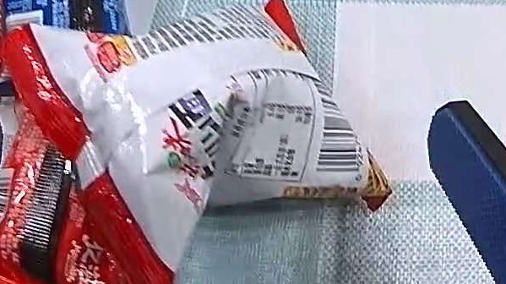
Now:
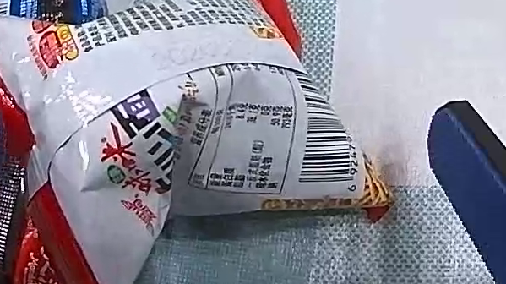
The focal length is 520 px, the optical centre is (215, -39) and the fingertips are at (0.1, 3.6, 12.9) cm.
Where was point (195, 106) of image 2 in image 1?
[238, 103]
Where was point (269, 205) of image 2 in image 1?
[289, 192]
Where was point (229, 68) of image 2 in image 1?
[263, 72]
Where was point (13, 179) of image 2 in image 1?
[56, 174]
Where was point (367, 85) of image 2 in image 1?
[363, 97]
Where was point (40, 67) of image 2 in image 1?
[99, 72]
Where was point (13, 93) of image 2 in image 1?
[69, 95]
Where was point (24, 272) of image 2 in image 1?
[66, 259]
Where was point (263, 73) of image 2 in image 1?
[289, 78]
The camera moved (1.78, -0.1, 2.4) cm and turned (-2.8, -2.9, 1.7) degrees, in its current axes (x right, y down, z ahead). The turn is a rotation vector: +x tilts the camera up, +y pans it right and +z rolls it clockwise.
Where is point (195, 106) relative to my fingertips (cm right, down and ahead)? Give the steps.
Match in image 1: (238, 103)
Lens distortion: small
Corrected for the turn = (238, 103) rotated by (2.8, 2.9, -1.7) degrees = (268, 75)
Shift in x = 268 - 195 = 73 px
Pixels from centre = 268 - 215 = 53 px
Depth = (focal length · move right - pixels from centre · move ahead) / shift = (520 · 1.78 - 53 · 2.4) / 73 = (925.6 - 127.2) / 73 = 798.4 / 73 = 10.9 cm
Right of the camera = (x - centre x) · depth / focal length = (195 - 215) · 10.9 / 520 = -0.4 cm
Down from the camera = (y - centre y) · depth / focal length = (106 - (-39)) · 10.9 / 520 = 3.0 cm
Offset = (right, down, depth) - fingertips = (-0.4, 3.0, 10.9) - (0.1, 3.6, 12.9) = (-0.5, -0.6, -2.0) cm
Between the fingers? maybe
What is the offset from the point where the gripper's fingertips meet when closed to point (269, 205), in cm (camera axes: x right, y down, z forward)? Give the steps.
Match in image 1: (289, 192)
Lens distortion: large, but it mostly cancels out here
Corrected for the turn = (289, 192) rotated by (2.8, 2.9, -1.7) degrees = (321, 161)
Shift in x = 321 - 269 = 52 px
Pixels from centre = 321 - 215 = 106 px
Depth = (focal length · move right - pixels from centre · move ahead) / shift = (520 · 1.78 - 106 · 2.4) / 52 = (925.6 - 254.4) / 52 = 671.2 / 52 = 12.9 cm
Right of the camera ≈ 1.5 cm
Down from the camera ≈ 6.6 cm
Offset = (right, down, depth) - fingertips = (1.5, 6.6, 12.9) - (0.1, 3.6, 12.9) = (1.4, 3.0, 0.0) cm
Between the fingers? no
